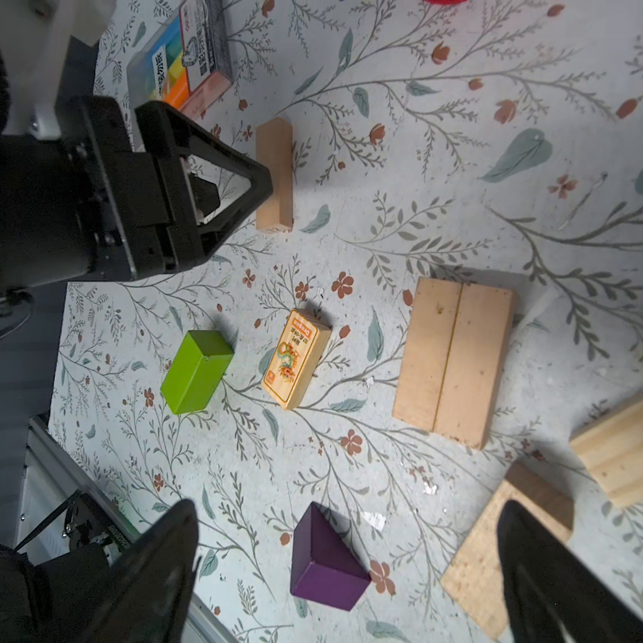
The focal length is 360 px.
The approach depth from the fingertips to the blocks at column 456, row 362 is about 9.0 centimeters.
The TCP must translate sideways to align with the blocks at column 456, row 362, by 5.7 centimeters right.
